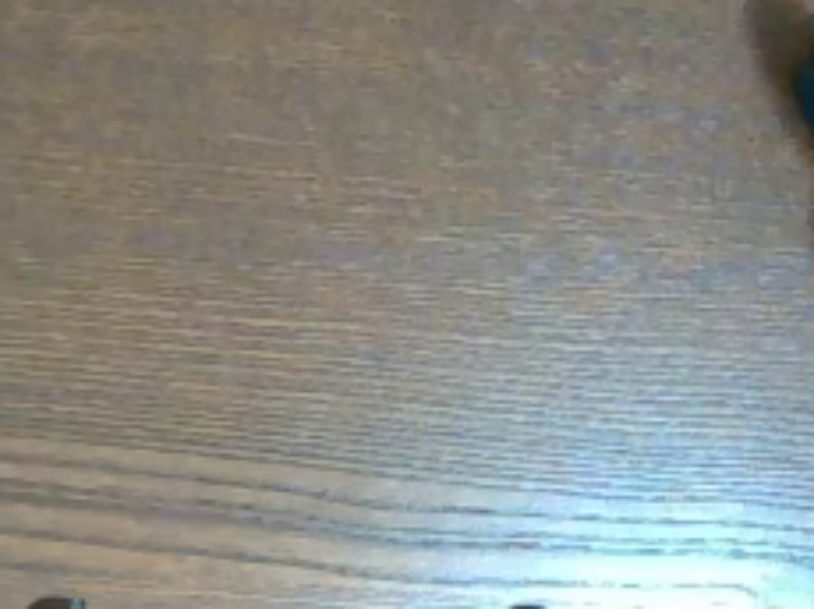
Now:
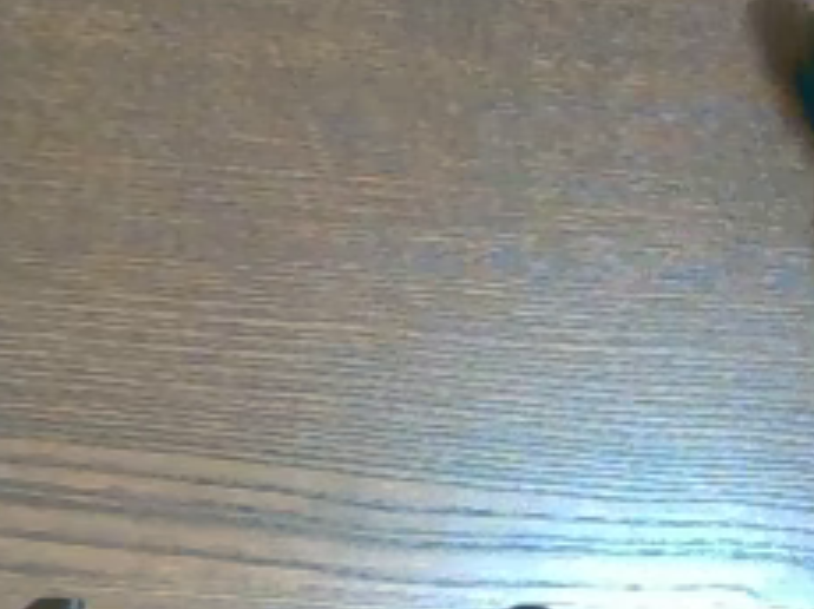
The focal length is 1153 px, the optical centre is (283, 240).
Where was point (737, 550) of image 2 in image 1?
[735, 549]
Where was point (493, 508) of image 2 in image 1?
[493, 506]
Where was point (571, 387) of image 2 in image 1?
[569, 386]
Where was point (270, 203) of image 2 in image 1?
[270, 203]
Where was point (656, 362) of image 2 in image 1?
[654, 362]
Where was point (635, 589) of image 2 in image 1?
[633, 588]
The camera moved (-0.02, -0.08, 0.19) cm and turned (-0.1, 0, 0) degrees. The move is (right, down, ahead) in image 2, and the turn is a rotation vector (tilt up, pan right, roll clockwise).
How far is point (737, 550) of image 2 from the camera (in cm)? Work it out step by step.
Same point in image 1: (735, 549)
Lens distortion: small
Corrected for the turn = (735, 549) rotated by (0.1, 0, 0) degrees = (735, 547)
Parallax in y = 547 - 550 = -3 px, too small to triangulate
Depth by eye ≈ 31.3 cm
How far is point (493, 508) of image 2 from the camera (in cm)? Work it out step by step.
Same point in image 1: (493, 506)
Lens distortion: small
Corrected for the turn = (493, 506) rotated by (0.1, 0, 0) degrees = (493, 504)
Parallax in y = 504 - 508 = -4 px, too small to triangulate
Depth by eye ≈ 31.0 cm
